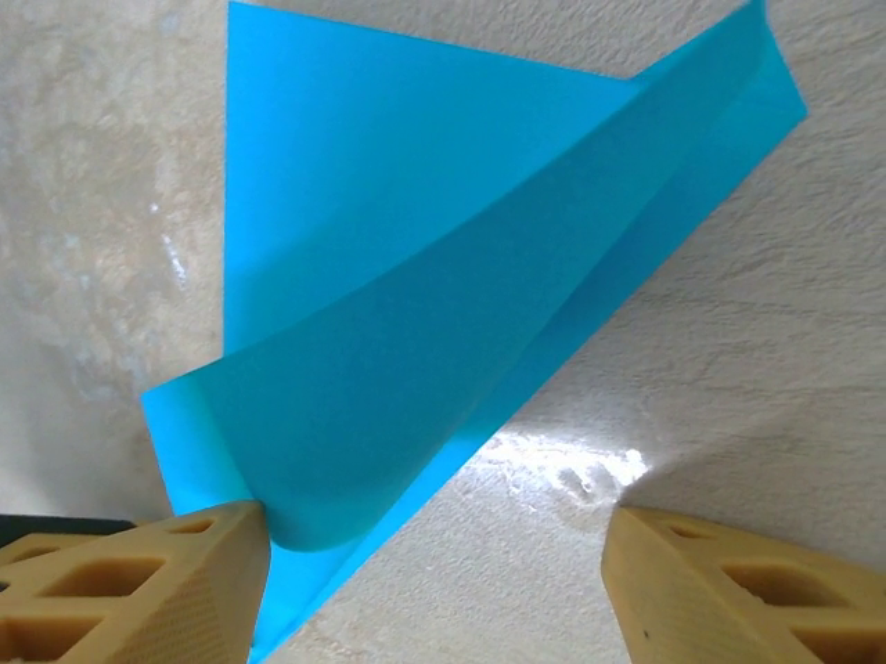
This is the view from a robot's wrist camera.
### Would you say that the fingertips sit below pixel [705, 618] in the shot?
no

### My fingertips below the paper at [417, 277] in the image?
yes

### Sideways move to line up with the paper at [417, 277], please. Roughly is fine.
4 millimetres left

